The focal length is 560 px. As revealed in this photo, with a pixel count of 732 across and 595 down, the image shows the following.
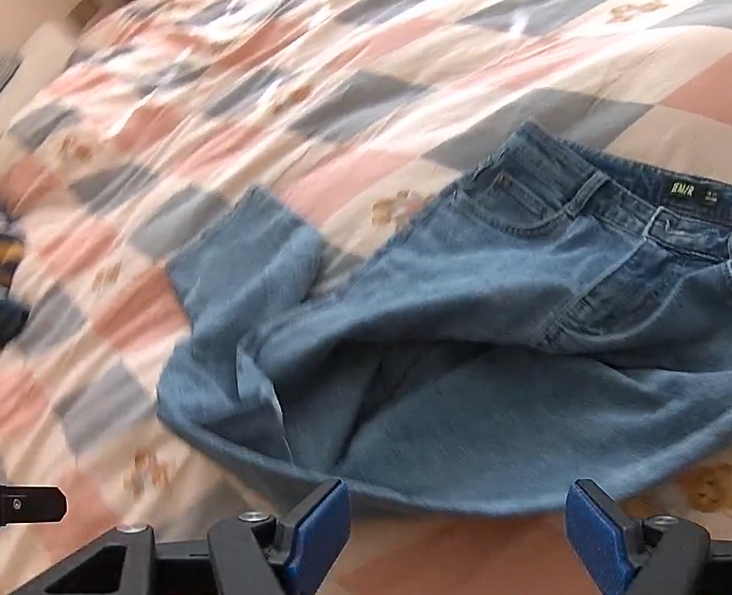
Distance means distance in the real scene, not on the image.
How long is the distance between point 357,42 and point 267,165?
24.5cm

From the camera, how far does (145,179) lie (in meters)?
0.891

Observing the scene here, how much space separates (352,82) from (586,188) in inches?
15.62

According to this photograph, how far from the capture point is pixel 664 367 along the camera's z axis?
1.094 ft

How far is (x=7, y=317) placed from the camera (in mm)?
767

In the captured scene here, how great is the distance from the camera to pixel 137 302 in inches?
27.53

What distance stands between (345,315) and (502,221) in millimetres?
170

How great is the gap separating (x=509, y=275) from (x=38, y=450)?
2.038 ft

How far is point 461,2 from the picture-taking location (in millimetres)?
745

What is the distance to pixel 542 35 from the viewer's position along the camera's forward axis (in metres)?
0.631

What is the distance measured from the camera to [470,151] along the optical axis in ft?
1.814

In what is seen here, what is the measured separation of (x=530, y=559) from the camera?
31.8 cm

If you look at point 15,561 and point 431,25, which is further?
point 431,25

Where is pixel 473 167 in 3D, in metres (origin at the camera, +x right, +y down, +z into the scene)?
(0.102, -0.129, 0.542)

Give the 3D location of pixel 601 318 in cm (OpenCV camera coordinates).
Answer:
(15.3, 1.2, 34.9)

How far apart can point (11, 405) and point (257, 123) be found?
1.767ft

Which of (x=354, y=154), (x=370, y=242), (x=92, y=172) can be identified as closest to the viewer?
(x=370, y=242)

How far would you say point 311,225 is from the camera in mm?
605

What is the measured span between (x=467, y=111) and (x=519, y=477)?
410mm

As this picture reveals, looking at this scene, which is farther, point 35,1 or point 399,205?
point 35,1

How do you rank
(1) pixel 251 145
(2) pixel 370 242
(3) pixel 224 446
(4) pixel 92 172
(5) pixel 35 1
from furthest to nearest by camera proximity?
(5) pixel 35 1, (4) pixel 92 172, (1) pixel 251 145, (2) pixel 370 242, (3) pixel 224 446

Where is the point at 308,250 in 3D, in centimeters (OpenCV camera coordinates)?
(-5.9, -4.8, 57.0)
